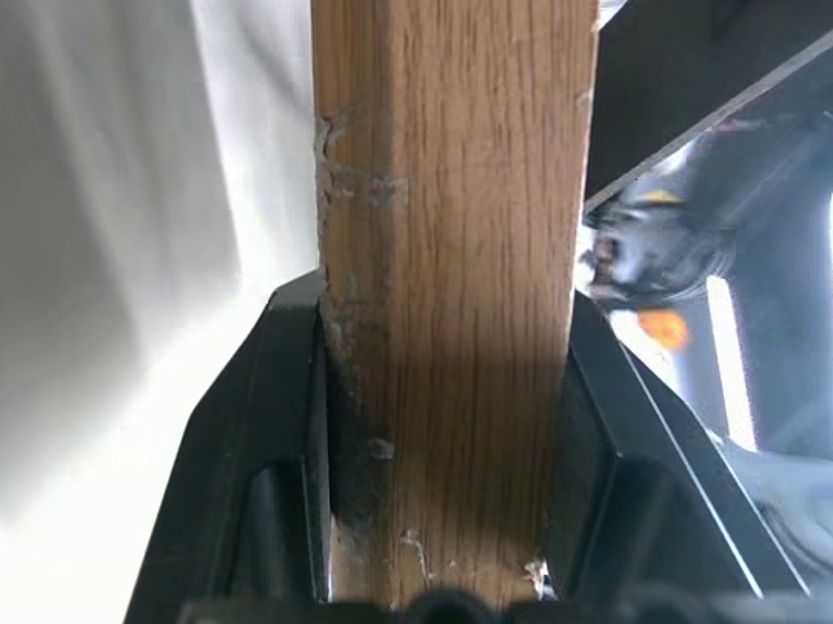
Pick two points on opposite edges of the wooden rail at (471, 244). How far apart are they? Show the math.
Real span ≈ 2.6 cm
Edge pixels: (321, 244), (573, 244)
Apparent span = 573 - 321 = 252 px
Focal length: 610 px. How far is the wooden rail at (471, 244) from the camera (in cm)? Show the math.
Distance = focal length · real span / apparent span = 610 · 2.6 / 252 = 6.3 cm
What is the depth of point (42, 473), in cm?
11.5
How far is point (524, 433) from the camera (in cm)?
6.8
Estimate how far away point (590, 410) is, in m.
0.062
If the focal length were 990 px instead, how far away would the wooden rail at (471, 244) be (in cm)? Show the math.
Distance = focal length · real span / apparent span = 990 · 2.6 / 252 = 10.2 cm
